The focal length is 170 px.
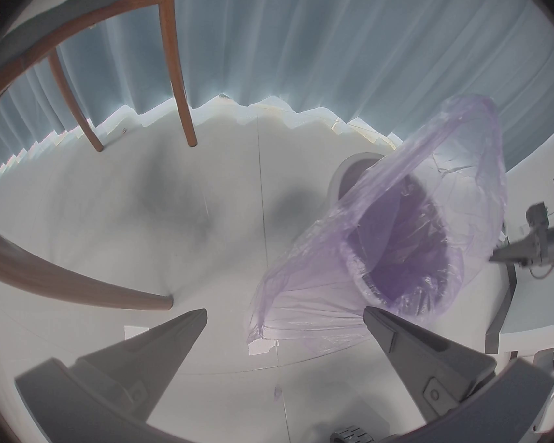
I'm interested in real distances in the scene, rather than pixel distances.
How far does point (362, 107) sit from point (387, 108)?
0.11 meters

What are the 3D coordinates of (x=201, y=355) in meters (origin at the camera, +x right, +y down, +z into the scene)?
(-0.153, 0.264, 0.261)

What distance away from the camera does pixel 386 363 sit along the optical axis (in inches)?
12.22

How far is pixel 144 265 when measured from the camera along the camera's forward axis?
0.30 m

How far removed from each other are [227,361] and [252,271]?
0.647 ft

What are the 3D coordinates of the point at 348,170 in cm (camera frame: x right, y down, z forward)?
(8.7, -6.4, 19.5)

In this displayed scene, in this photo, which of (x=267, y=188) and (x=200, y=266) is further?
(x=267, y=188)

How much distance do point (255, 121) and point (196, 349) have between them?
670 millimetres

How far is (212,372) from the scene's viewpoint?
25.0 centimetres

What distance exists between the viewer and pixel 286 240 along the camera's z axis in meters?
0.40

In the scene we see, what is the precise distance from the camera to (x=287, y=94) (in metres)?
0.54

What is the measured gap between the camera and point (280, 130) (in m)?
0.55

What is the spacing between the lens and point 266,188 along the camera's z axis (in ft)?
1.45

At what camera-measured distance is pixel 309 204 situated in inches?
17.78

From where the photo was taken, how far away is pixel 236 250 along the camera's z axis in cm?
36.4

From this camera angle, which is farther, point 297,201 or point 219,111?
point 219,111

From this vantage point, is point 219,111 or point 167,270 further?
point 219,111

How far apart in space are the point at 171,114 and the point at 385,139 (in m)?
0.95

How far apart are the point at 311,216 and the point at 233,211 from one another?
0.20 m

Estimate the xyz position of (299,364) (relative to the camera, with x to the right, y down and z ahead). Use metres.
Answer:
(0.045, 0.305, 0.288)

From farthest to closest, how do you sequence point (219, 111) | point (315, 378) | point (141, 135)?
point (219, 111) → point (141, 135) → point (315, 378)

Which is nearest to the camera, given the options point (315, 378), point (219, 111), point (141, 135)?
point (315, 378)

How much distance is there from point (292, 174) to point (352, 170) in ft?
0.94
